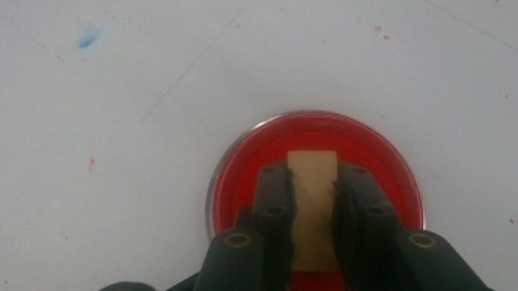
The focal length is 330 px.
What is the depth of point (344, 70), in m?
0.15
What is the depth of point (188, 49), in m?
0.15
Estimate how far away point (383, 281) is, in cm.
7.7
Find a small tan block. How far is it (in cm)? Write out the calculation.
Location: (312, 207)
Edge pixels: (311, 151), (314, 270)
Size in the image = √((314 − 311)² + (270 − 151)²) = 119 px
Real size ≈ 3.4 cm
Depth = focal length × real size / size in the image = 330 × 3.4 / 119 = 9.4 cm
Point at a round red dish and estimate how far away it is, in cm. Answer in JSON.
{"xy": [395, 187], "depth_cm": 12.1}
